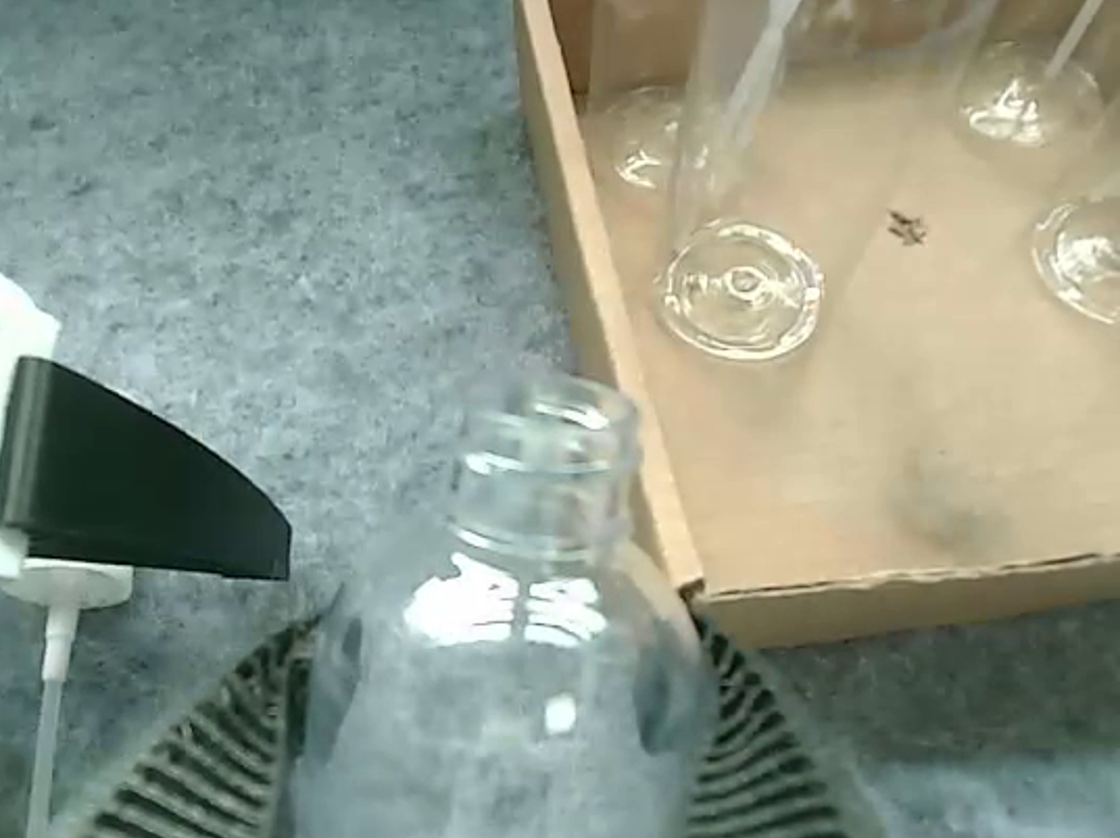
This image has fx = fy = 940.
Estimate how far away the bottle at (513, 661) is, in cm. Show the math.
Real span ≈ 4.6 cm
Edges: (313, 661), (701, 661)
Span in the image = 701 − 313 = 388 px
Depth = focal length × real span / span in the image = 940 × 4.6 / 388 = 11.1 cm
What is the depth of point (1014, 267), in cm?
21.4
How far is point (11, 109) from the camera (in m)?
0.252
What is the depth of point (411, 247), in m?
0.225
